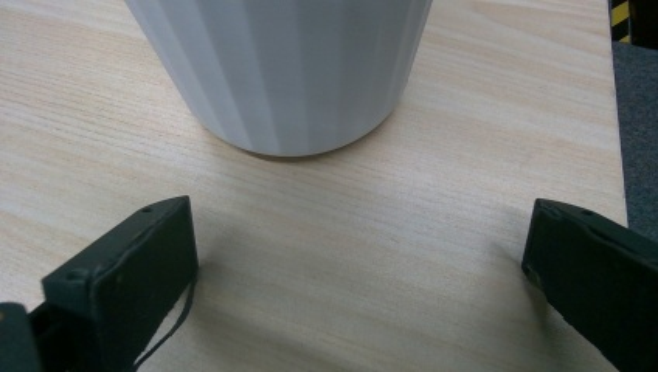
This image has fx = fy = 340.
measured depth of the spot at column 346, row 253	101 mm
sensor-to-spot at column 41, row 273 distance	99 mm
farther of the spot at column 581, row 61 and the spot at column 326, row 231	The spot at column 581, row 61
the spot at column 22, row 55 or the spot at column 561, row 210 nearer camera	The spot at column 561, row 210
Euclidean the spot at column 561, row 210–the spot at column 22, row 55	199 mm
